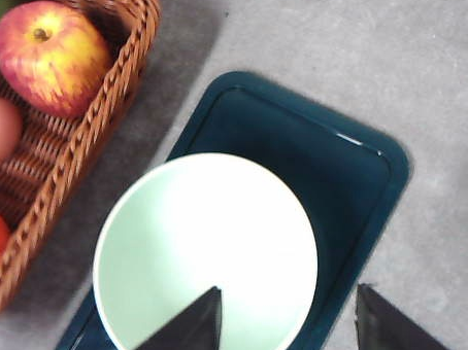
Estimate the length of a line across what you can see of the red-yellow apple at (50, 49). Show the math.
Actual span: about 6.7 cm
Edges: (26, 100), (71, 9)
Span in the image = sqrt((71 - 26)^2 + (100 - 9)^2) = 102 px
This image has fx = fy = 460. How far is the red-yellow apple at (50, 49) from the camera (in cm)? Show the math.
Depth = focal length * actual span / span in the image = 460 * 6.7 / 102 = 30.2 cm
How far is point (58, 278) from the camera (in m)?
0.35
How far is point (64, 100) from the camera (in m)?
0.31
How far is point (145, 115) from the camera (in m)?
0.36
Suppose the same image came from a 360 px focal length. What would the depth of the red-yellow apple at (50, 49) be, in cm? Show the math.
Depth = focal length * actual span / span in the image = 360 * 6.7 / 102 = 23.6 cm
